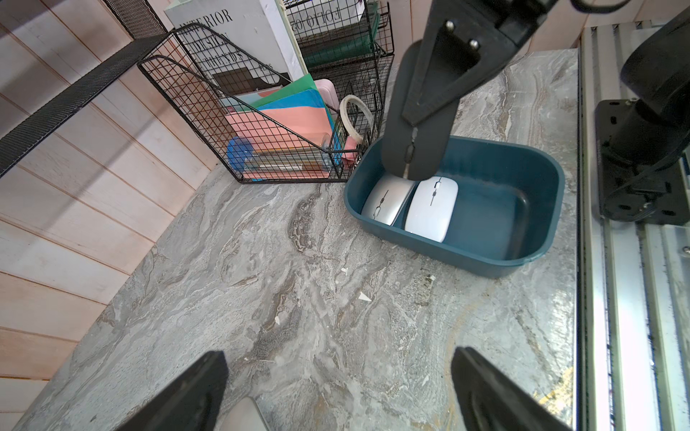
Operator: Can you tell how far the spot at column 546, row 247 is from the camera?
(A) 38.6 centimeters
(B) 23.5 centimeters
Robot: B
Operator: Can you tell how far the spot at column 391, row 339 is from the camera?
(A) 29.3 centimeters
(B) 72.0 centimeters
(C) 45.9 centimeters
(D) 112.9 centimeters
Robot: A
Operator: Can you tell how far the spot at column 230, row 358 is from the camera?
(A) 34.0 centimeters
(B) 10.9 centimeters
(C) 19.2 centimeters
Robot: A
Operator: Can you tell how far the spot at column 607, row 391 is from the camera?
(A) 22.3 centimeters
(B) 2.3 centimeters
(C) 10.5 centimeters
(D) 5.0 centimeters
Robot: A
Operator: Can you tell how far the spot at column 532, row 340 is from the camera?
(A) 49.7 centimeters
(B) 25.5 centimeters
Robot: B
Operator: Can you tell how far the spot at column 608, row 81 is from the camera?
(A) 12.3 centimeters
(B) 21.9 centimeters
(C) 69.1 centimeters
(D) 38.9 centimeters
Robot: D
